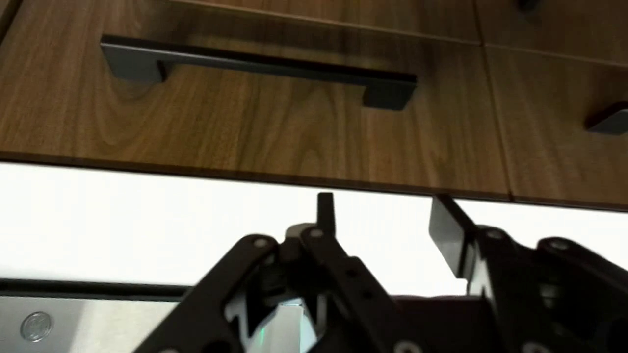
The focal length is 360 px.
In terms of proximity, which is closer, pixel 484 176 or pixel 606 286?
pixel 606 286

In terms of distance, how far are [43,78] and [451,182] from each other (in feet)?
0.993

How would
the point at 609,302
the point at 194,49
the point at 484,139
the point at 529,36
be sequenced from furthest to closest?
the point at 529,36 > the point at 484,139 > the point at 194,49 > the point at 609,302

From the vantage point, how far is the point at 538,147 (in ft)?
0.992

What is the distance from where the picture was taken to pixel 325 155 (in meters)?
0.265

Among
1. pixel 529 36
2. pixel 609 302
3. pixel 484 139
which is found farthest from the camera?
pixel 529 36

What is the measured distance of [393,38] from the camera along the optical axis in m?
0.324

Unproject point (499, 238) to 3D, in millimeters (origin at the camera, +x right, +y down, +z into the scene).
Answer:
(63, 21, 123)

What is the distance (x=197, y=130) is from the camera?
25.5 cm

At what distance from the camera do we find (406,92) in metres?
0.272

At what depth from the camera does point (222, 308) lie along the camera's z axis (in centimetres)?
8.8

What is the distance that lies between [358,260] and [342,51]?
24.5cm

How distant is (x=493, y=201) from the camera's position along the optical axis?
0.892ft

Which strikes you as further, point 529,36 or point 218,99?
point 529,36

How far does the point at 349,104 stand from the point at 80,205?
0.212 meters

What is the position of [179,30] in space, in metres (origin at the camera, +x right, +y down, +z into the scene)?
(-0.108, -0.118, 0.288)

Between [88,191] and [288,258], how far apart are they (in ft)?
0.641

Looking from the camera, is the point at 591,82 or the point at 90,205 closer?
the point at 90,205

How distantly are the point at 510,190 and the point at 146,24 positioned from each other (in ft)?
1.027

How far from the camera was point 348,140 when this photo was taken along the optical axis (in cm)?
27.4

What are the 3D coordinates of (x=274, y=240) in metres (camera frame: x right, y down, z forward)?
(-0.014, 0.021, 0.119)

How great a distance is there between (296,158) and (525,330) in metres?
0.200

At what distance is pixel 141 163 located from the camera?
0.785ft
